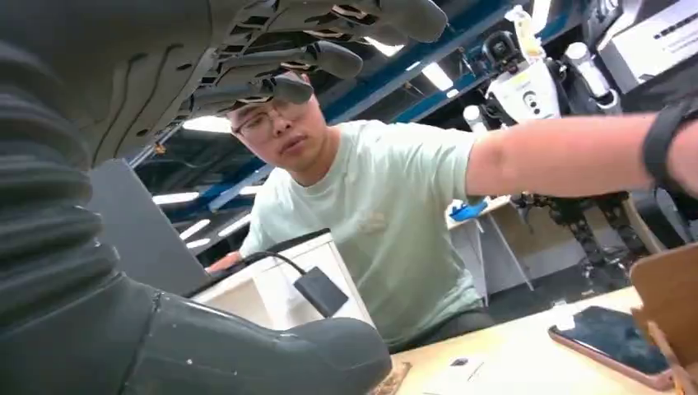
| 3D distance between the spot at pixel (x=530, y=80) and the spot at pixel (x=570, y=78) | 0.8 feet |
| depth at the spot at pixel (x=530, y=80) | 6.8 feet |
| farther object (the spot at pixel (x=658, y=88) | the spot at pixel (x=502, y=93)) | the spot at pixel (x=502, y=93) |
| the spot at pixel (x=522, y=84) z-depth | 6.8 feet |
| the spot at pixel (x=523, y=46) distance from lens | 6.9 feet |
